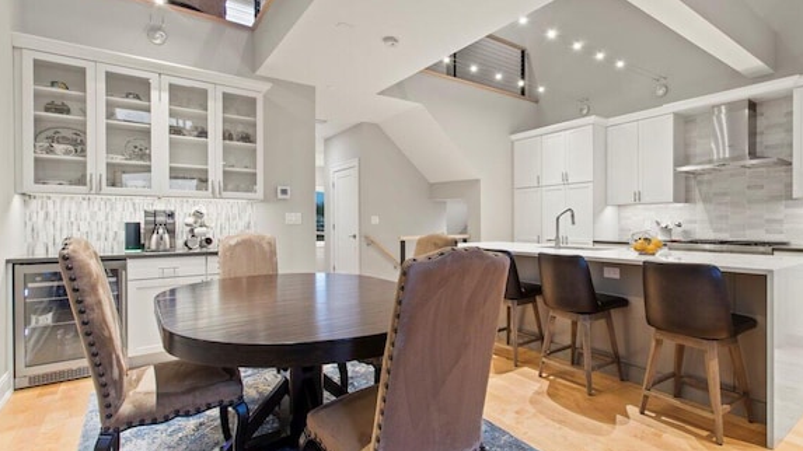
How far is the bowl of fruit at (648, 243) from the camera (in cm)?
292.2
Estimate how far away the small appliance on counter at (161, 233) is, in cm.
360.0
